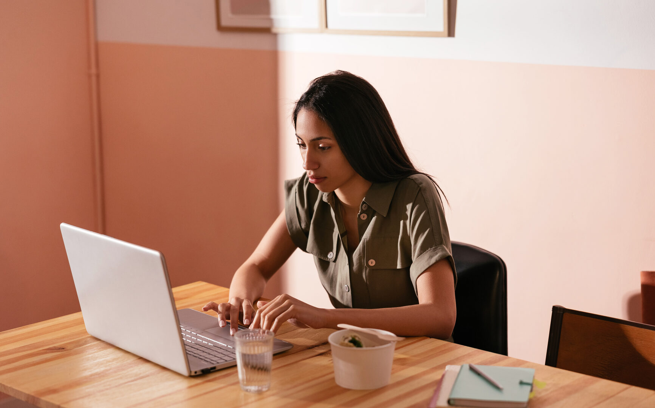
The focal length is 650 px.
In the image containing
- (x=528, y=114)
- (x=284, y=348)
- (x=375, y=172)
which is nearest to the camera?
(x=284, y=348)

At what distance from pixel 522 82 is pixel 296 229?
0.86m

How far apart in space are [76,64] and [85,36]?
5.6 inches

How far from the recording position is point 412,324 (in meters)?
1.36

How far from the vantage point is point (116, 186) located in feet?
10.3

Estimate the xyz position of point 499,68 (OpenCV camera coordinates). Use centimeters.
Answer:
(55, -43, 207)

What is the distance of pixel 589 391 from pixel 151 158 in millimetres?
2375

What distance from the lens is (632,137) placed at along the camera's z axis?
1.85 m

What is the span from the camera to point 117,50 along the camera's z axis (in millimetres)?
3010

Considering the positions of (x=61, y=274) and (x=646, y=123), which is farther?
(x=61, y=274)

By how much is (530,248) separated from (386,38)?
2.89 feet

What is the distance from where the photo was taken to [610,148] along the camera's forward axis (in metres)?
1.89

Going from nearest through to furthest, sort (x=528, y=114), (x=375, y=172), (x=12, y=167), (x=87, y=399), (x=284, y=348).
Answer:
(x=87, y=399) < (x=284, y=348) < (x=375, y=172) < (x=528, y=114) < (x=12, y=167)

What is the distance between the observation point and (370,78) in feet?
7.84

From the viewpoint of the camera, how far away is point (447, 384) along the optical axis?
1.07 meters

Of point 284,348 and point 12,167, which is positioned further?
point 12,167

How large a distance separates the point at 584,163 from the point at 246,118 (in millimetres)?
1409

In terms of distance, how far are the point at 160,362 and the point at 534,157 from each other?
135 cm

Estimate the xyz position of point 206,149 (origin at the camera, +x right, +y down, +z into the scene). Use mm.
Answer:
(-539, -244, 2896)

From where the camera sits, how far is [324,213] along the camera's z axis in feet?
5.78

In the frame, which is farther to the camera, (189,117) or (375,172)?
(189,117)

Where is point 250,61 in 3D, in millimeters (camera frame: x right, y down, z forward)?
(-323, -597, 2721)

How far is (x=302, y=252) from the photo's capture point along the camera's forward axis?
2.72m
